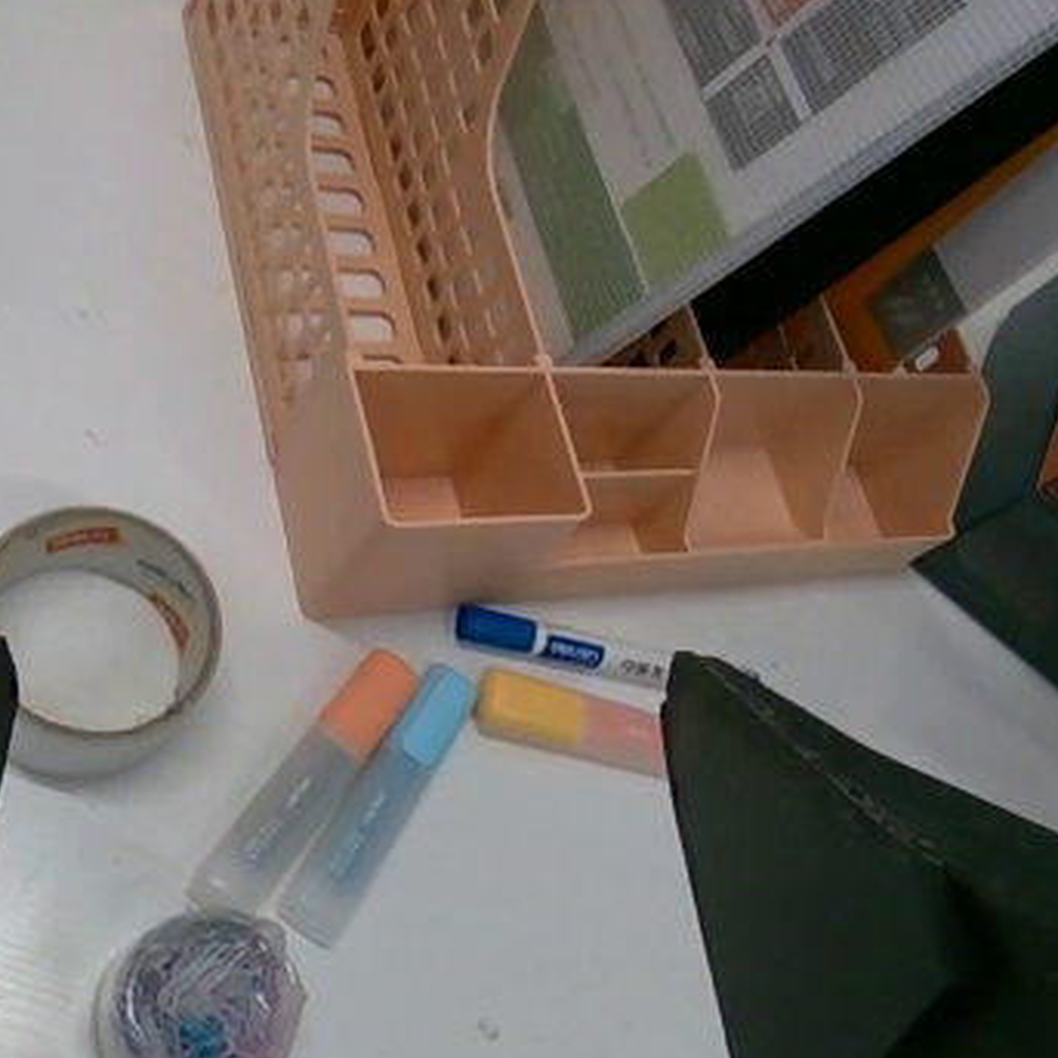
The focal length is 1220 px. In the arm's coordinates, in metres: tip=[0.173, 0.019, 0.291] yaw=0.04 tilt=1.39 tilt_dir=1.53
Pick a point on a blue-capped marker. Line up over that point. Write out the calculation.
Blue-capped marker: at (322, 899)
Spot straight below the gripper: (16, 982)
Offset right in the image: about 0.099 m
Offset up in the image: about 0.033 m
Image right, in the arm's axes = (cos(yaw), sin(yaw)) = (cos(0.04), sin(0.04)) = (0.999, 0.040)
Image up, in the arm's axes = (-sin(yaw), cos(yaw)) = (-0.040, 0.999)
Move = offset right * image right + offset up * image up = 0.099 * (0.999, 0.040) + 0.033 * (-0.040, 0.999) = (0.098, 0.037) m
Goal = tip + move = (0.173, 0.019) + (0.098, 0.037) = (0.271, 0.056) m
Length of the move = sqrt(0.098^2 + 0.037^2) = 0.105 m
Lined up before the move (within 0.02 m)? 0.105 >= 0.02, so no
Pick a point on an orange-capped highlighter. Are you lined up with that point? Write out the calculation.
Orange-capped highlighter: at (306, 788)
Spot straight below the gripper: (16, 982)
Offset right in the image: about 0.090 m
Offset up in the image: about 0.070 m
Image right, in the arm's axes = (cos(yaw), sin(yaw)) = (cos(0.04), sin(0.04)) = (0.999, 0.040)
Image up, in the arm's axes = (-sin(yaw), cos(yaw)) = (-0.040, 0.999)
Move = offset right * image right + offset up * image up = 0.090 * (0.999, 0.040) + 0.070 * (-0.040, 0.999) = (0.087, 0.074) m
Goal = tip + move = (0.173, 0.019) + (0.087, 0.074) = (0.260, 0.093) m
Length of the move = sqrt(0.087^2 + 0.074^2) = 0.114 m
Lined up (within 0.02 m)? 0.114 >= 0.02, so no
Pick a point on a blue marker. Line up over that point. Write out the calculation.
Blue marker: at (485, 627)
Spot straight below the gripper: (16, 982)
Offset right in the image: about 0.163 m
Offset up in the image: about 0.145 m
Image right, in the arm's axes = (cos(yaw), sin(yaw)) = (cos(0.04), sin(0.04)) = (0.999, 0.040)
Image up, in the arm's axes = (-sin(yaw), cos(yaw)) = (-0.040, 0.999)
Move = offset right * image right + offset up * image up = 0.163 * (0.999, 0.040) + 0.145 * (-0.040, 0.999) = (0.157, 0.151) m
Goal = tip + move = (0.173, 0.019) + (0.157, 0.151) = (0.330, 0.170) m
Length of the move = sqrt(0.157^2 + 0.151^2) = 0.218 m
Lined up before the move (within 0.02 m)? 0.218 >= 0.02, so no
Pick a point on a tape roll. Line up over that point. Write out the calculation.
Tape roll: at (81, 541)
Spot straight below the gripper: (16, 982)
Offset right in the image: about -0.002 m
Offset up in the image: about 0.145 m
Image right, in the arm's axes = (cos(yaw), sin(yaw)) = (cos(0.04), sin(0.04)) = (0.999, 0.040)
Image up, in the arm's axes = (-sin(yaw), cos(yaw)) = (-0.040, 0.999)
Move = offset right * image right + offset up * image up = -0.002 * (0.999, 0.040) + 0.145 * (-0.040, 0.999) = (-0.008, 0.145) m
Goal = tip + move = (0.173, 0.019) + (-0.008, 0.145) = (0.165, 0.164) m
Length of the move = sqrt((-0.008)^2 + 0.145^2) = 0.145 m
Lined up before the move (within 0.02 m)? 0.145 >= 0.02, so no
